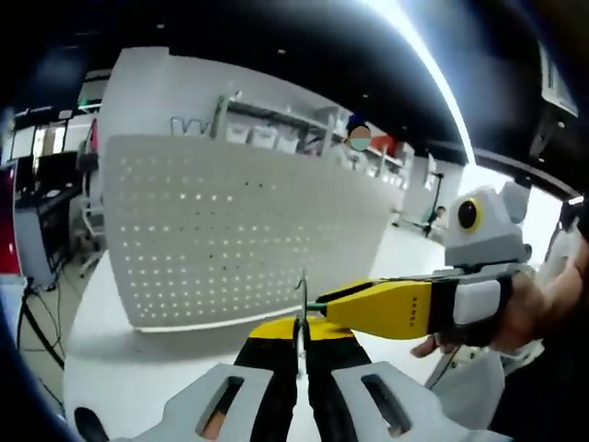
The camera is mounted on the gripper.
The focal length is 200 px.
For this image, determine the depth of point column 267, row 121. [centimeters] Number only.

254.0

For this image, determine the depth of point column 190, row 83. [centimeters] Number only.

179.6

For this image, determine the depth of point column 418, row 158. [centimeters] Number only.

463.6

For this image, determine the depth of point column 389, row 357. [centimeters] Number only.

34.3

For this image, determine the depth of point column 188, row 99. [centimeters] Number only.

189.1

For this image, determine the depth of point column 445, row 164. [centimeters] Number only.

416.3

